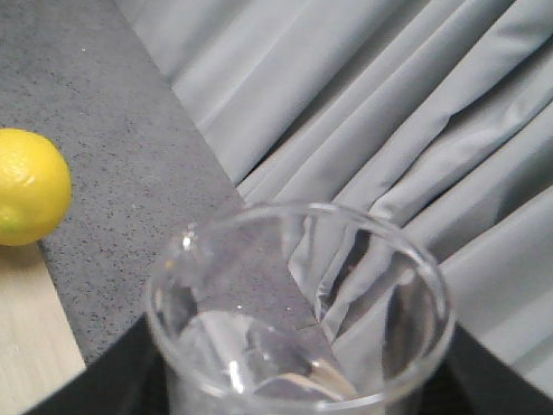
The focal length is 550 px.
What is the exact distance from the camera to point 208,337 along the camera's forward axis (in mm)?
112

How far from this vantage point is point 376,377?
116 mm

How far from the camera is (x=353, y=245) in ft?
0.35

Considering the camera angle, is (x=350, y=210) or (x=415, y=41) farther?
(x=415, y=41)

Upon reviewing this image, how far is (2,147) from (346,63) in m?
0.43

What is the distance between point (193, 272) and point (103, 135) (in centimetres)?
48.5

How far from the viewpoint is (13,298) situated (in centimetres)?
33.0

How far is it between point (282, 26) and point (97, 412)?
67.3 cm

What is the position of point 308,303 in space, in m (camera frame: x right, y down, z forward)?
(0.007, 0.020, 0.117)

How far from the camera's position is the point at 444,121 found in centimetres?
53.1

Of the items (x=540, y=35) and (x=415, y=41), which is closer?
(x=540, y=35)

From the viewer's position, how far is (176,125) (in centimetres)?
68.8

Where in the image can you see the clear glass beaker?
[300, 336]

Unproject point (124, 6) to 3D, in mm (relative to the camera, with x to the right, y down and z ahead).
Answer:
(-227, -303, 822)

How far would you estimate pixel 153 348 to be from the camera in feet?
0.29

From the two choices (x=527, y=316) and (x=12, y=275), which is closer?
(x=12, y=275)

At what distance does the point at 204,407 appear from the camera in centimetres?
7.9
